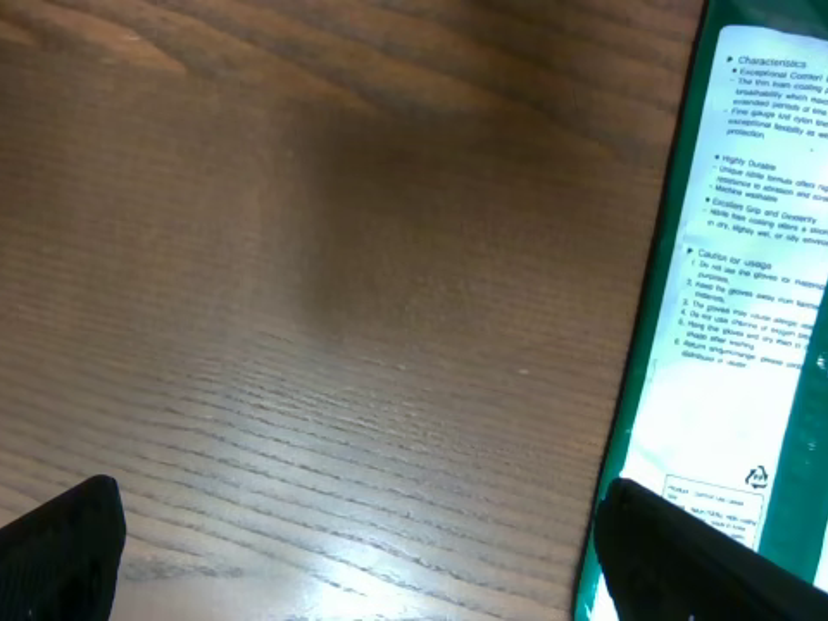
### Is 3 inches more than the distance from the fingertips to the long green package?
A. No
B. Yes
A

